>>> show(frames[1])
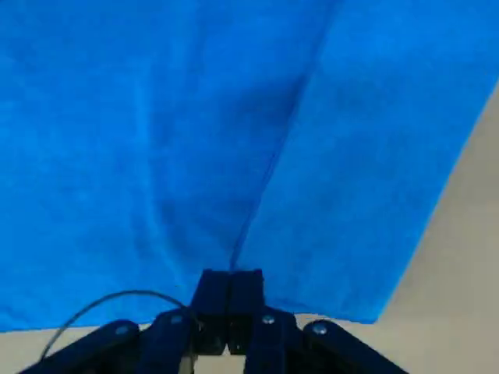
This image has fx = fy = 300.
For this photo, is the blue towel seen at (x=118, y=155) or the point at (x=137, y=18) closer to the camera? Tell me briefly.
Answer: The point at (x=137, y=18), I think.
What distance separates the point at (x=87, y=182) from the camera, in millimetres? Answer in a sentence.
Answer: I'd say 288mm.
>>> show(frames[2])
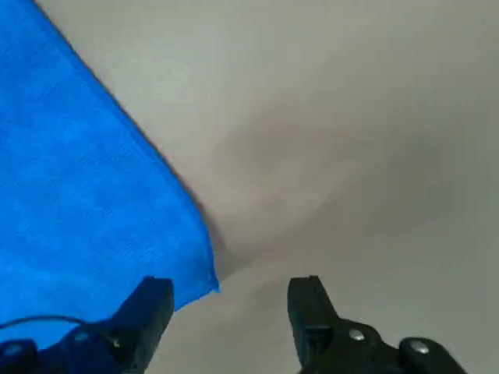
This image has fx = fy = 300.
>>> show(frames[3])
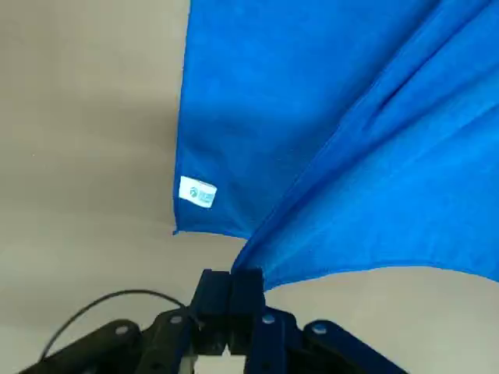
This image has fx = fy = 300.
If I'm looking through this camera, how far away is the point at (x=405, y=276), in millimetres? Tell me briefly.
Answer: Around 332mm.
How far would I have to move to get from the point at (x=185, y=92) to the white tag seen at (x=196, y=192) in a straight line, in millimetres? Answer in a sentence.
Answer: It comes to 90mm.
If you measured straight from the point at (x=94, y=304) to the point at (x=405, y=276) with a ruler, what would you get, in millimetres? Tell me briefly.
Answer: roughly 348mm
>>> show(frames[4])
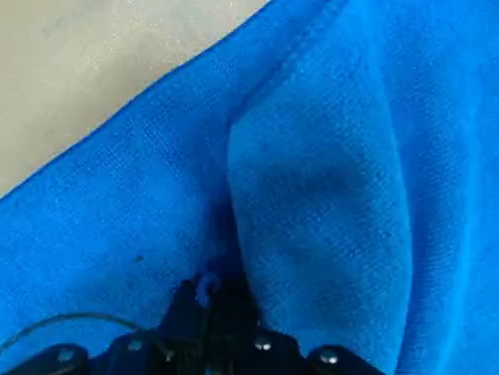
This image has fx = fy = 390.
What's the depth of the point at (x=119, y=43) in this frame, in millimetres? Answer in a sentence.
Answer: It's 143mm away.
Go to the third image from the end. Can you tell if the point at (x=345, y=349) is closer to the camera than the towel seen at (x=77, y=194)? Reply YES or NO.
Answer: YES
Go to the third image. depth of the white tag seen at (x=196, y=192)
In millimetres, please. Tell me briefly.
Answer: About 282mm.
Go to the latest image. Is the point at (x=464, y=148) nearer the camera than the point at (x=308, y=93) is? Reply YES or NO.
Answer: NO
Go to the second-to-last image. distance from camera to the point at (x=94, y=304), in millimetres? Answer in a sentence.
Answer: I'd say 337mm.
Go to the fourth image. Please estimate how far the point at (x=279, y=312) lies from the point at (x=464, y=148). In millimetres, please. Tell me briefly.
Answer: approx 101mm
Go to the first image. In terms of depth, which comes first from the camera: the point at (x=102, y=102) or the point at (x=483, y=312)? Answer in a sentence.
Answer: Pretty sure it's the point at (x=102, y=102).
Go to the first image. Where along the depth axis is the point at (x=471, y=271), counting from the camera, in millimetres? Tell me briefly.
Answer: 290mm.
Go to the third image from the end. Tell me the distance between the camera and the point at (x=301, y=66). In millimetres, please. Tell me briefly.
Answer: Close to 159mm.
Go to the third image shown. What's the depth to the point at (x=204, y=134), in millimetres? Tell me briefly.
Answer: Roughly 261mm.
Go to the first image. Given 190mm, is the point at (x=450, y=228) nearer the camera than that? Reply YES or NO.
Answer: NO
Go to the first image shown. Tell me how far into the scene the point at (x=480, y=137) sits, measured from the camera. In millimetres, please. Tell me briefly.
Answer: Roughly 238mm from the viewpoint.
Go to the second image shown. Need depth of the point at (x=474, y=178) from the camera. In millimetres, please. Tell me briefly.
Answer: 170mm, roughly.
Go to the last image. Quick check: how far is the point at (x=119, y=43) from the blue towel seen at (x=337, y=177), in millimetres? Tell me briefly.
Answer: Straight line: 97mm.
